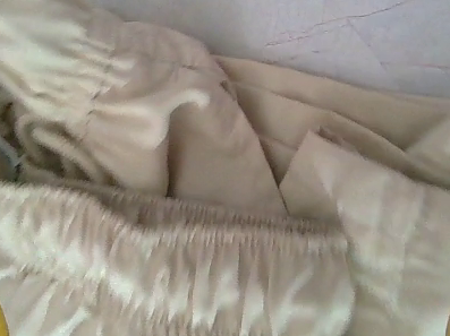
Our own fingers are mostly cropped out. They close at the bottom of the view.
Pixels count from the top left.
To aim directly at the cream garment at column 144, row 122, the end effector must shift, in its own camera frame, up.
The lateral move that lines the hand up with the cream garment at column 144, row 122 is 2.6 centimeters left.
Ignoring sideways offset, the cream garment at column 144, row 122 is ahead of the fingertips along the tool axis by 6.6 centimeters.
